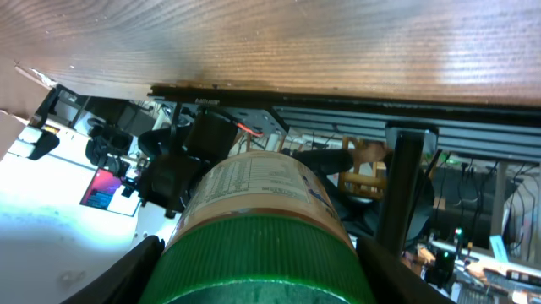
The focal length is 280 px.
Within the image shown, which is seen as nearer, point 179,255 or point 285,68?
point 179,255

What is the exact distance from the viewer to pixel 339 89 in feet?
0.927

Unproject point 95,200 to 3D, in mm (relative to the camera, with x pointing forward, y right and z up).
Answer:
(3219, -2042, -596)

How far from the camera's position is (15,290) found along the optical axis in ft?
9.274

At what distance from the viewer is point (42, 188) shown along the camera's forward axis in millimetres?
2929

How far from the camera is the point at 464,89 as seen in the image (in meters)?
0.218

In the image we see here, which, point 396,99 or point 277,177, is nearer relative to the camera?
point 277,177

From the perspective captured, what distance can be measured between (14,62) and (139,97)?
14.59 inches

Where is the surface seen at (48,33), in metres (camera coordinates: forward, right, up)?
(0.416, -0.337, 0.180)

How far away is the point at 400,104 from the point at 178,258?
0.254 metres

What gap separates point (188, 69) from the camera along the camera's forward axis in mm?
367

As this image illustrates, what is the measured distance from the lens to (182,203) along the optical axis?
336 millimetres

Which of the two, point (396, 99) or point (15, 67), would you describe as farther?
point (15, 67)

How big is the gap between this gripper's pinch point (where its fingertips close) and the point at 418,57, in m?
0.188

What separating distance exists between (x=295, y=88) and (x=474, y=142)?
0.185 m

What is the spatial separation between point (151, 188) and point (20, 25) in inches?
14.02

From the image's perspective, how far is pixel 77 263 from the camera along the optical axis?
3194 millimetres

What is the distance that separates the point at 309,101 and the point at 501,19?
178mm

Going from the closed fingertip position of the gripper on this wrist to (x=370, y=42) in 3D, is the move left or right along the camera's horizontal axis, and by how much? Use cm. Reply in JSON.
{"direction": "right", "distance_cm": 7.9}

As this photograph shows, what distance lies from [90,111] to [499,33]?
11.428ft

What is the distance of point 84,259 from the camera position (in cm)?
324.7

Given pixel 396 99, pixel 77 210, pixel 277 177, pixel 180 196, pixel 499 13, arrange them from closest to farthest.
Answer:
pixel 277 177
pixel 499 13
pixel 396 99
pixel 180 196
pixel 77 210

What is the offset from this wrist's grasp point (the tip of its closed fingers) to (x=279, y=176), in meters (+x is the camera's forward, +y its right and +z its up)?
(0.001, 0.004, 0.026)

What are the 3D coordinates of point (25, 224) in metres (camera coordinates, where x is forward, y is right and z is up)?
(2.863, -2.562, -0.782)

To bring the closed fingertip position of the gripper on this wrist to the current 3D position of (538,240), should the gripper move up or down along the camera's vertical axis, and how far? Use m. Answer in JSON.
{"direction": "down", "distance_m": 0.391}

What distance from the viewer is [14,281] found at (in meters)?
2.823

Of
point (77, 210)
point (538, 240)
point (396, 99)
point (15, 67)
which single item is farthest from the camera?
point (77, 210)
